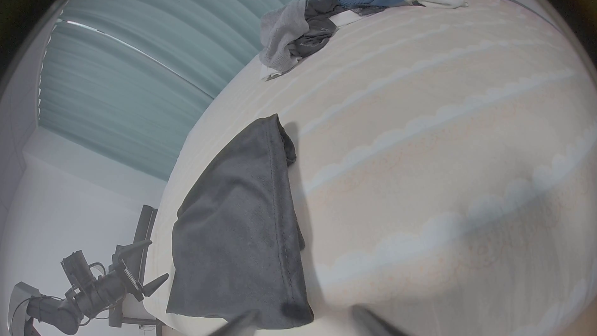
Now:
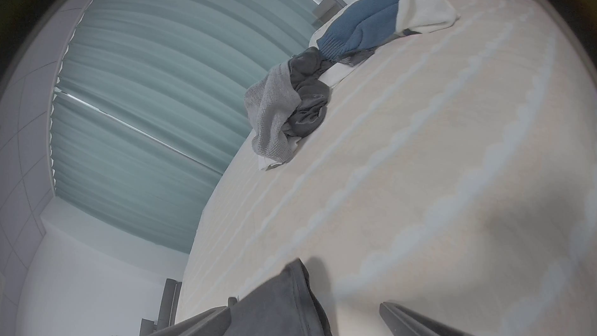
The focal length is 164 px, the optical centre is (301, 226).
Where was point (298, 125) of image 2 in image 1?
[301, 46]
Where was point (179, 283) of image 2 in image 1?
[156, 208]
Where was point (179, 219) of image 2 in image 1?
[162, 143]
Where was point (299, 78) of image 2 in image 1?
[312, 13]
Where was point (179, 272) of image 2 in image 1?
[157, 196]
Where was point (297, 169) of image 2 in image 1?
[293, 76]
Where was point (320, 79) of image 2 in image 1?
[331, 18]
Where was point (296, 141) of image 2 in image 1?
[297, 59]
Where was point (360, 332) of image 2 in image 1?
[315, 144]
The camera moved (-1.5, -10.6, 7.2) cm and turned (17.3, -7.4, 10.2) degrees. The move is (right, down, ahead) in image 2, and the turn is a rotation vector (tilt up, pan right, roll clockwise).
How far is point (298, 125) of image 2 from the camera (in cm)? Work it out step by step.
In image 1: (301, 46)
Lens distortion: too large to triangulate
Depth ~ 25.1 cm
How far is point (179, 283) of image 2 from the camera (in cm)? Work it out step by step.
In image 1: (156, 208)
Lens distortion: too large to triangulate
Depth ~ 195.9 cm
